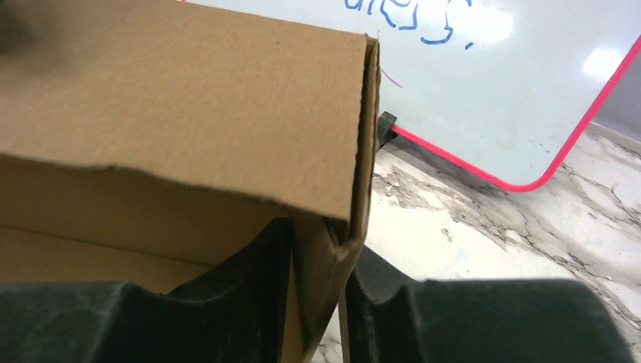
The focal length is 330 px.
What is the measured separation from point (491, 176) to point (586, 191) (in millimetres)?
129

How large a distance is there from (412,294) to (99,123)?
0.076 meters

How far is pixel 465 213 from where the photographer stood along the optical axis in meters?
0.282

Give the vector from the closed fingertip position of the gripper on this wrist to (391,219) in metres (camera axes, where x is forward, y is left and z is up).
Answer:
(0.120, -0.062, -0.011)

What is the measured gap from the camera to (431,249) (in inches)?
10.08

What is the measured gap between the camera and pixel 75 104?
76mm

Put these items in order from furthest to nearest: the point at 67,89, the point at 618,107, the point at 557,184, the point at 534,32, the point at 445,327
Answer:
1. the point at 618,107
2. the point at 557,184
3. the point at 534,32
4. the point at 67,89
5. the point at 445,327

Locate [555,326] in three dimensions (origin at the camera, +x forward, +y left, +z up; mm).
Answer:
(30, -22, -13)

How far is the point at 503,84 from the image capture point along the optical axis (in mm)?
265

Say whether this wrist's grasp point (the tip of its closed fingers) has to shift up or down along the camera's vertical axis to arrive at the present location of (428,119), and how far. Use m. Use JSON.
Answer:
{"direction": "up", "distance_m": 0.075}

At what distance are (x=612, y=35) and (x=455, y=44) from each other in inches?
4.23

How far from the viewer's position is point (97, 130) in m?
0.072

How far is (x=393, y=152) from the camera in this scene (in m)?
0.317

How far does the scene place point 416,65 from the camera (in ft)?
0.944

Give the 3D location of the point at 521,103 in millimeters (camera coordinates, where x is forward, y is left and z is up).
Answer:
(260, -160, 64)

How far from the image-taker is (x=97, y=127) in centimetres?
7.3

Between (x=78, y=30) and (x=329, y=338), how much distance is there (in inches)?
7.77

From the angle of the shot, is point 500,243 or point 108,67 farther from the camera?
point 500,243

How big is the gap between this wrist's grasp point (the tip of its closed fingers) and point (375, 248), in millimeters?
116

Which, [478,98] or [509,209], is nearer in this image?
[478,98]

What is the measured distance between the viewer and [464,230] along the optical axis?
272 mm

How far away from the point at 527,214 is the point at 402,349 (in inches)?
12.12

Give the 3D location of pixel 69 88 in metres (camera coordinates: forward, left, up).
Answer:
(0.079, 0.061, 0.023)

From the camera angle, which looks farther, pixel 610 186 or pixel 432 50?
pixel 610 186

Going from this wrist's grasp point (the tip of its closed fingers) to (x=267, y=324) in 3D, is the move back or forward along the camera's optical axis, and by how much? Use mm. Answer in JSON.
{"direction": "back", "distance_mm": 56}

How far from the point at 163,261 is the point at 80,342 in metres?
0.201

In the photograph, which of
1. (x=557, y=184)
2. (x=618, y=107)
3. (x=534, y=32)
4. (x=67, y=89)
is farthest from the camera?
(x=618, y=107)
